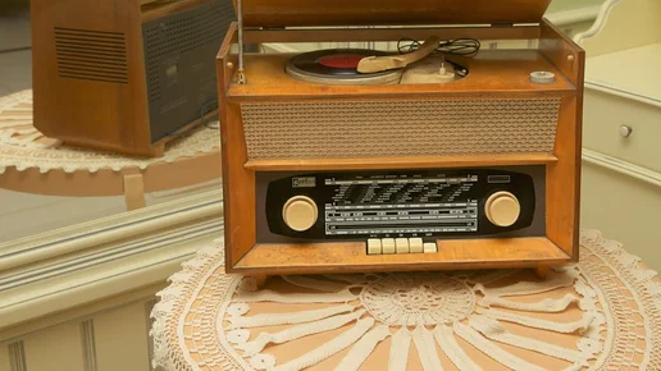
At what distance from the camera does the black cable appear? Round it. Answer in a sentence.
The black cable sits about 2.1 meters away.

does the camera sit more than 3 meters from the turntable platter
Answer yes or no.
no

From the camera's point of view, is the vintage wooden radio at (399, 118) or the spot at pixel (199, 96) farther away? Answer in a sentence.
The spot at pixel (199, 96) is more distant.

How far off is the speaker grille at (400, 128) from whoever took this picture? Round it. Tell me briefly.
Looks like 1.9 meters.

